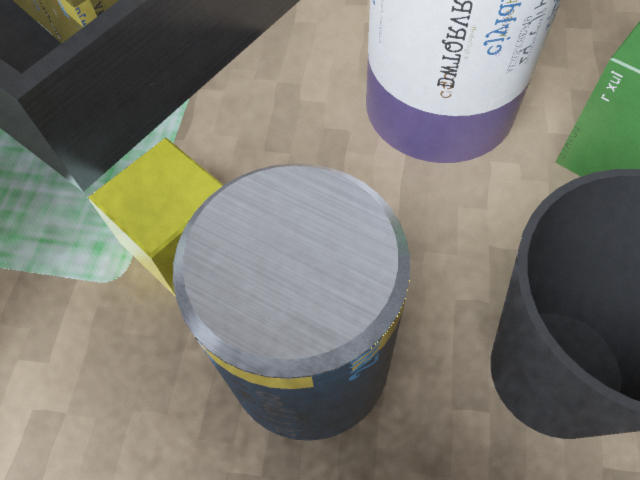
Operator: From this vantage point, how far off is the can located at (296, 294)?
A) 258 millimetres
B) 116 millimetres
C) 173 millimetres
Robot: C
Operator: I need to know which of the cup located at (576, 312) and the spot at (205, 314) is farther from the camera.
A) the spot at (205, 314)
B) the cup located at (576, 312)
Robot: B
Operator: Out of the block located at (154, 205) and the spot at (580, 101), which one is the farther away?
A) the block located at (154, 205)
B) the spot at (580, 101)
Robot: B
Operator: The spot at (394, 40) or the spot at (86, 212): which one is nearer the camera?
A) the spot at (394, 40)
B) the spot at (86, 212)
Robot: A
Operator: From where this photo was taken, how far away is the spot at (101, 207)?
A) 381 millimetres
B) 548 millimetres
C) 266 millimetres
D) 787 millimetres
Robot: C
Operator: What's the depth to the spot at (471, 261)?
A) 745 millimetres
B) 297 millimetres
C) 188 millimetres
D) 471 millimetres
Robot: B
